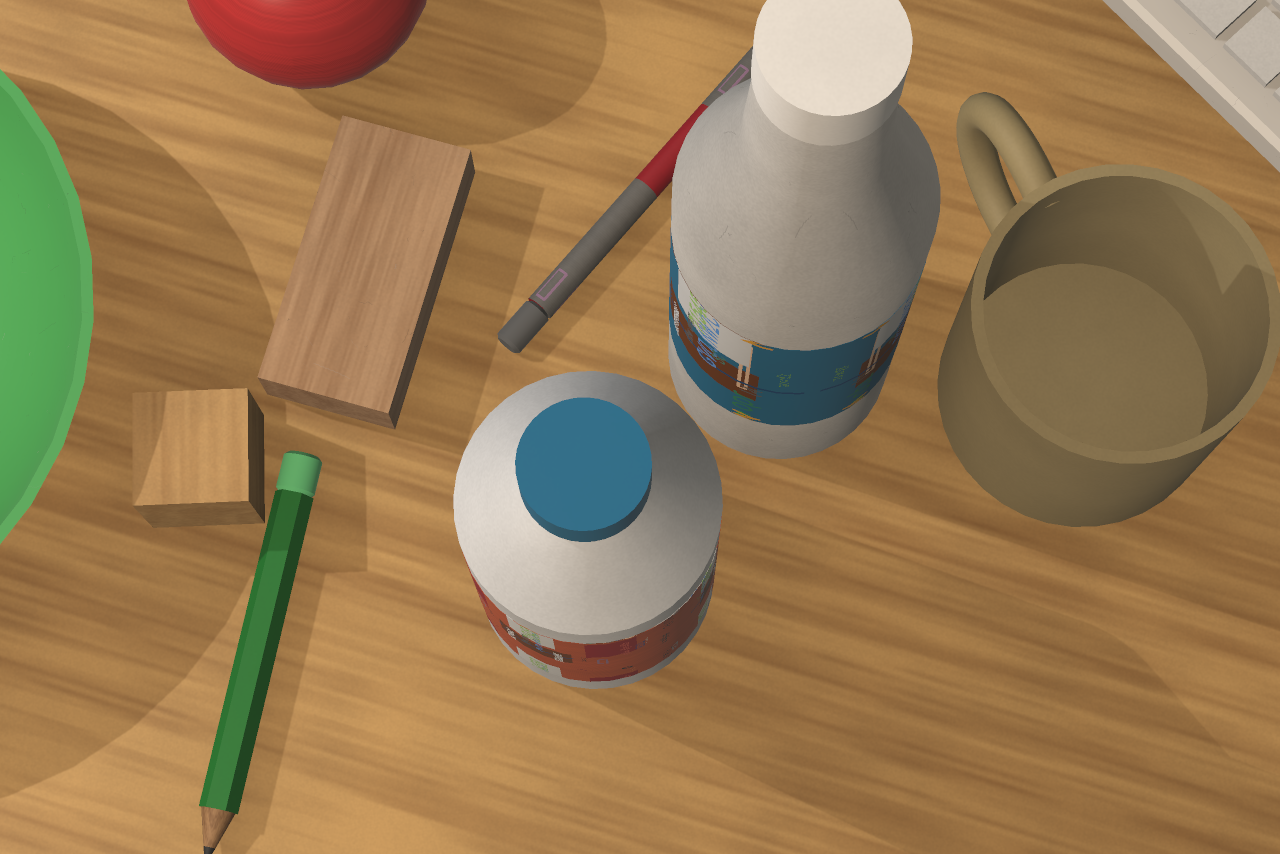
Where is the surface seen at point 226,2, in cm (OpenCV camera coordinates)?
(-10.8, -11.1, 70.3)

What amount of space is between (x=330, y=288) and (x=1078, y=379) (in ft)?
0.67

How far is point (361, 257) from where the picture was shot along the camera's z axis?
721 mm

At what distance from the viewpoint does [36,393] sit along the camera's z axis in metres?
0.71

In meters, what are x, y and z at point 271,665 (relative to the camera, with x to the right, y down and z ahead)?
(-0.097, 0.063, 0.709)

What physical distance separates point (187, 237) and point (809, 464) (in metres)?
0.18

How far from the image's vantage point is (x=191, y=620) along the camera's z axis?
0.72 m

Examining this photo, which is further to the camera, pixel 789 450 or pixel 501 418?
pixel 789 450

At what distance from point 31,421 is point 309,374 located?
0.241ft

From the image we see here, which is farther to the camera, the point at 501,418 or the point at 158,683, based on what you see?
the point at 158,683

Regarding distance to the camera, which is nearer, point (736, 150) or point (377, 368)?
point (736, 150)

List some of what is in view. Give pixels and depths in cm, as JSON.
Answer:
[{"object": "block", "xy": [367, 272], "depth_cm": 72.0}]

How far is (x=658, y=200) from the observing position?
2.442 ft

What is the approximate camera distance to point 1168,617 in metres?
0.72

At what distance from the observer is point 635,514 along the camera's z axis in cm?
59.4

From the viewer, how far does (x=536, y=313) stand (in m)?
0.73

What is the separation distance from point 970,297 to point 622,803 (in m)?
0.16

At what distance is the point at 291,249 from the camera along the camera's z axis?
742mm
